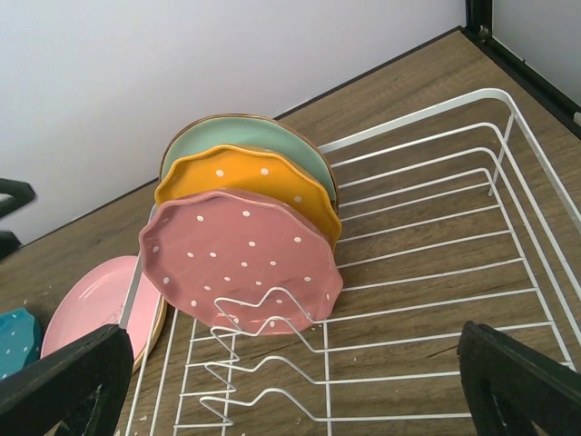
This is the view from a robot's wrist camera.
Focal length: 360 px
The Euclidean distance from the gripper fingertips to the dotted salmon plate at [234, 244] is two hundred thirty-nine millimetres.
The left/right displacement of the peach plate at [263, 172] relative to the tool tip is twenty-eight millimetres to the left.
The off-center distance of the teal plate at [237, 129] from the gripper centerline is fifty-four millimetres to the left.
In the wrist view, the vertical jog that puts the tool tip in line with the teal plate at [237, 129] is six millimetres up.
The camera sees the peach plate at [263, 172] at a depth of three hundred thirty-four millimetres.
